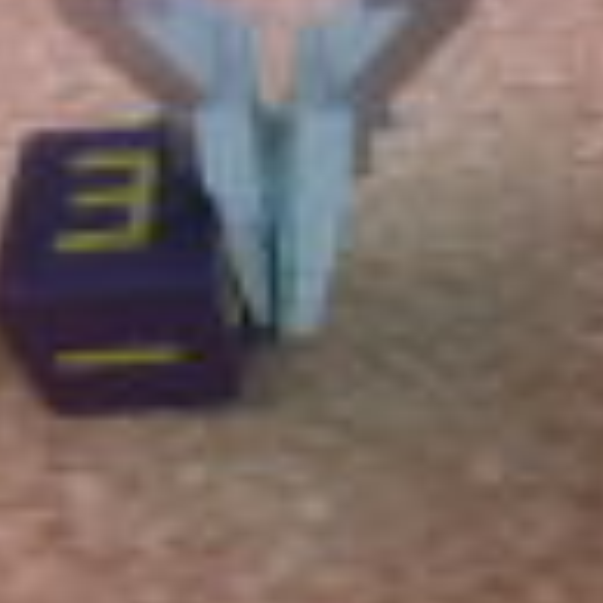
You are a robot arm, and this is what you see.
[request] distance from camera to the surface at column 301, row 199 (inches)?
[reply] 6.3 inches
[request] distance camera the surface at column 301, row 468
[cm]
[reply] 16.5 centimeters
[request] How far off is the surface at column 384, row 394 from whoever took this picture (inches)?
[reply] 6.9 inches
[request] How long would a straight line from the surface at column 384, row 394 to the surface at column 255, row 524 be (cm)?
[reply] 3.3 centimeters
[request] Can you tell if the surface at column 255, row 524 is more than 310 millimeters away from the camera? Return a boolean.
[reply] False
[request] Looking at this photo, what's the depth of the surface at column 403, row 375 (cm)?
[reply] 17.7 centimeters
